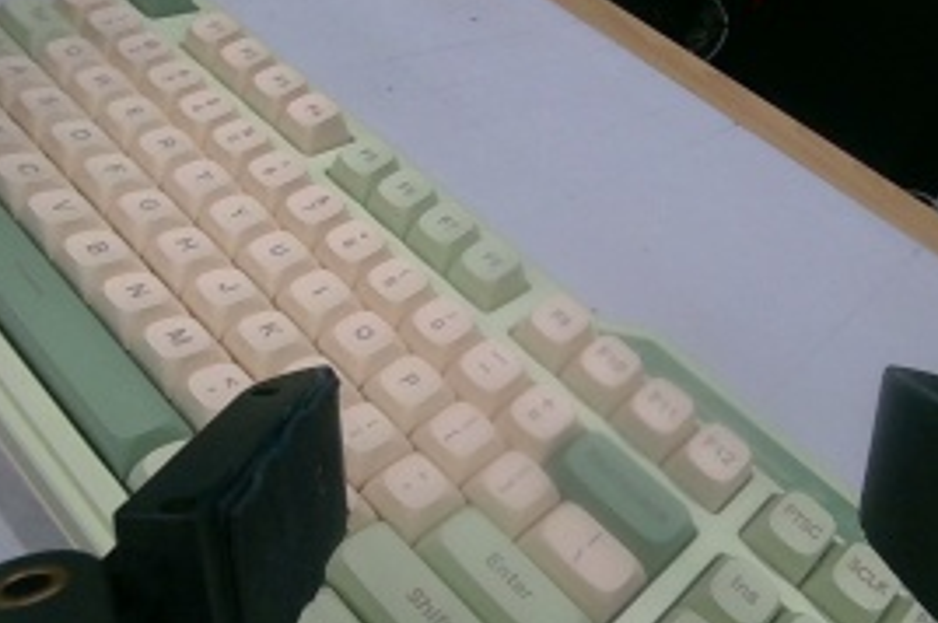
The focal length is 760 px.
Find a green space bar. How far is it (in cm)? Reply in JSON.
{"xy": [127, 418], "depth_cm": 16.7}
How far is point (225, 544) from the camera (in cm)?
6.8
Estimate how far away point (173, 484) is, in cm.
7.0
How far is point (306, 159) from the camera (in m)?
0.25
